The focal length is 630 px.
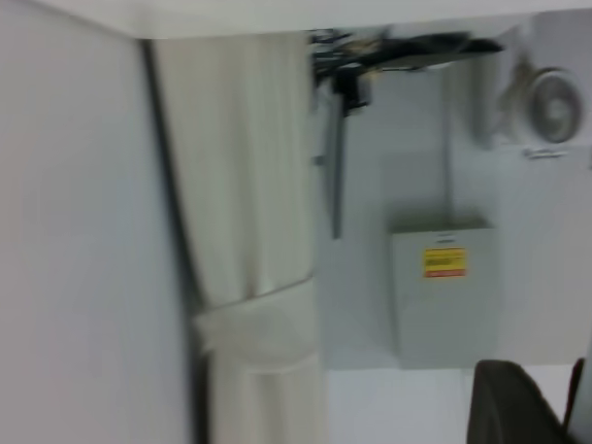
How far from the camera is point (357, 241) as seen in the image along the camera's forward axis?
3.39 metres

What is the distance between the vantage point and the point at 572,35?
9.114ft

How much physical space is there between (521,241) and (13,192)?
316.1 centimetres

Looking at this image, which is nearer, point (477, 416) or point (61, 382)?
point (477, 416)

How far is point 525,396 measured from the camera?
0.11m

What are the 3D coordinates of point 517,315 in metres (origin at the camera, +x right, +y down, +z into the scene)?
(1.177, 0.501, 3.355)

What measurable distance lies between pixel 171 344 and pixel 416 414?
2.99m

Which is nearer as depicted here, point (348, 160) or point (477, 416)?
point (477, 416)

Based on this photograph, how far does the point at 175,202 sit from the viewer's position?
848 millimetres

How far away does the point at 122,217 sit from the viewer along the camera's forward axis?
25.82 inches

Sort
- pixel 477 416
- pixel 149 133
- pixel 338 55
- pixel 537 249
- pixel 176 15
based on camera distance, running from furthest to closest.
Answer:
pixel 537 249
pixel 338 55
pixel 149 133
pixel 176 15
pixel 477 416

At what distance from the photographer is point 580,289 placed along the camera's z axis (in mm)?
3306

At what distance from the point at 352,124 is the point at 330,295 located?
941 millimetres

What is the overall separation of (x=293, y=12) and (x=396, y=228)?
278.9 cm

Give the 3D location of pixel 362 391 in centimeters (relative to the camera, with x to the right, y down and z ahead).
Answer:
(37.5, 96.1, 352.8)

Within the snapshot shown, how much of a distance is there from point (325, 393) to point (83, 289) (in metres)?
0.43

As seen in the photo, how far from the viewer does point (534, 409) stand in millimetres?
102

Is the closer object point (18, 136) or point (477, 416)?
point (477, 416)

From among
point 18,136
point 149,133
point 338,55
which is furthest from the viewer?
point 338,55

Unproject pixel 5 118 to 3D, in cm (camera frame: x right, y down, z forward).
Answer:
(-20.6, -7.3, 45.1)

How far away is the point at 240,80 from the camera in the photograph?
76.9cm

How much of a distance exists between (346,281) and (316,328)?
259.1 cm

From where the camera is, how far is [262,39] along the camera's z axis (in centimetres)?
77.0
